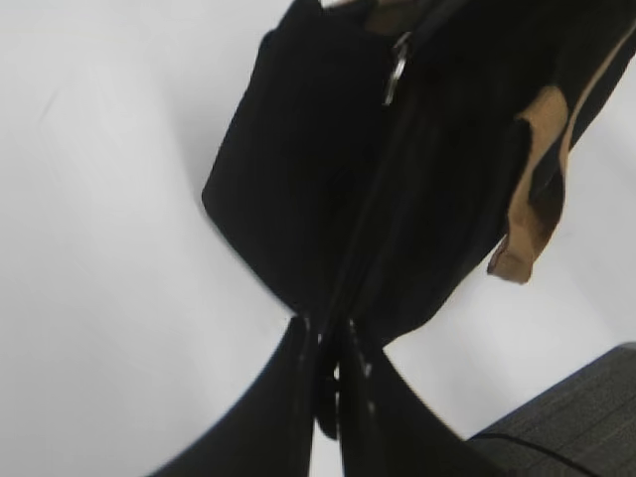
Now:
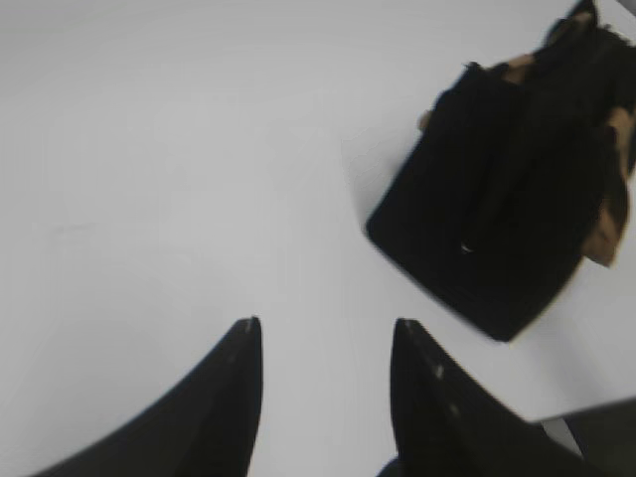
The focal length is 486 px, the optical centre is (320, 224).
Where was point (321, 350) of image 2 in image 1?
out of view
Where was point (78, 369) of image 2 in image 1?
out of view
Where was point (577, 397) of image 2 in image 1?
hidden
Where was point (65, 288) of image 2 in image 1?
out of view
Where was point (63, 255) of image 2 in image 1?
out of view
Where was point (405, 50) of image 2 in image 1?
out of view
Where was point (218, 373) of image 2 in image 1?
on the gripper
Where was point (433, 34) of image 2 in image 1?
out of view
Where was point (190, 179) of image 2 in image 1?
out of view
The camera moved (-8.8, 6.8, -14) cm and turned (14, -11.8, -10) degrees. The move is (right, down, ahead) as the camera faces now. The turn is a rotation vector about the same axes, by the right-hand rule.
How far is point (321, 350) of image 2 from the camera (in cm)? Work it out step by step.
Match in image 1: out of view, so can't triangulate
Depth ≈ 33.7 cm
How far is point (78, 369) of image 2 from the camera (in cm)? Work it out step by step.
Match in image 1: out of view, so can't triangulate
Depth ≈ 30.5 cm
